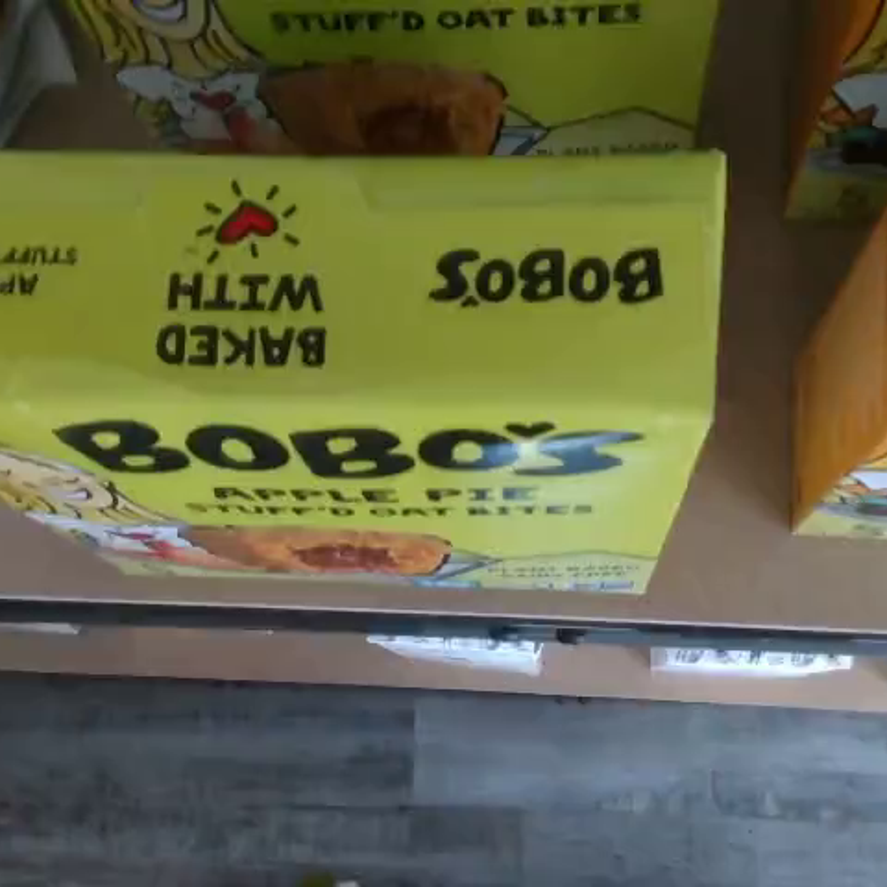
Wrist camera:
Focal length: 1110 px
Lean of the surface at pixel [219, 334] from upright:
84 degrees
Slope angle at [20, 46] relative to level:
79 degrees
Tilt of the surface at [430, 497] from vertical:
4 degrees
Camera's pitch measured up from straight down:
16 degrees
